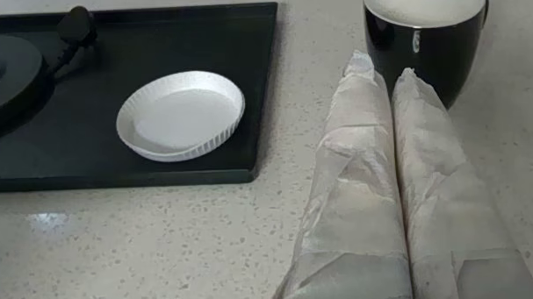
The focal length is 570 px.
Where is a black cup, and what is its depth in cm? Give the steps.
Position in the image: (425, 30)
Edges: (364, 10), (476, 47)
Size in pixels = sqrt((476 - 364)**2 + (47 - 10)**2) = 118 px
Real size ~ 8.4 cm
Distance = focal length * real size / size in pixels = 570 * 8.4 / 118 = 40.6 cm
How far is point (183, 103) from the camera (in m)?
0.479
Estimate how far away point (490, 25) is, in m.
0.552
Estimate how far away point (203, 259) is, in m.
0.365
